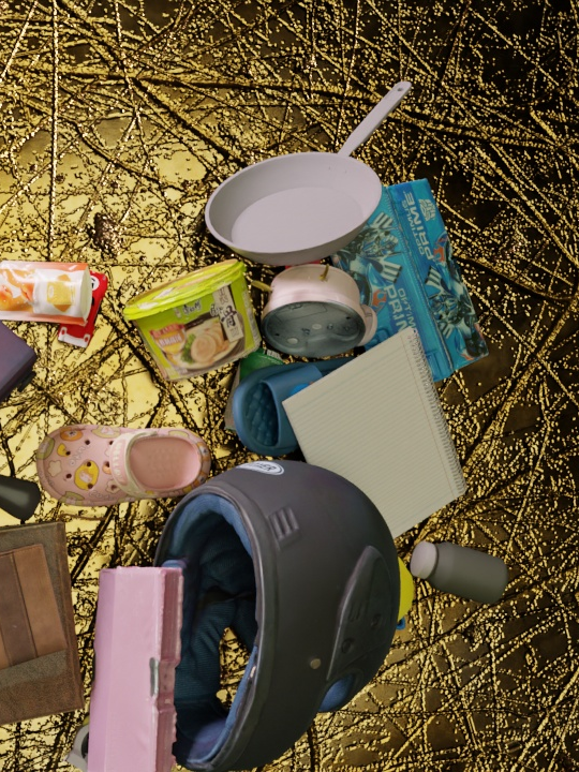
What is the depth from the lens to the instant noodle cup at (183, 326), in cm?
109.4
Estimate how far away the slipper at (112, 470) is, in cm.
109.3
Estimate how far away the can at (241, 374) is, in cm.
114.4
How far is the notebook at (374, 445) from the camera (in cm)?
114.5
